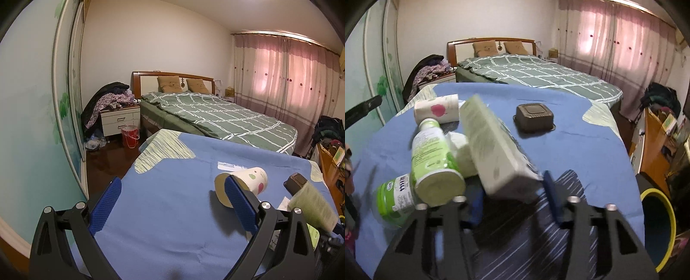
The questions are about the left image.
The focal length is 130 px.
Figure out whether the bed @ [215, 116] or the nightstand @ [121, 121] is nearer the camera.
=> the bed
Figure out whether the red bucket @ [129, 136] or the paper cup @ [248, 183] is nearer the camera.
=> the paper cup
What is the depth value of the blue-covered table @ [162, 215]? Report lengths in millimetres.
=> approximately 181 mm
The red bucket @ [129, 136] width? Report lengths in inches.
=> approximately 9.5 in
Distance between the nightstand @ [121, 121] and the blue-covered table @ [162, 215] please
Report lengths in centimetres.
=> approximately 179.0 cm
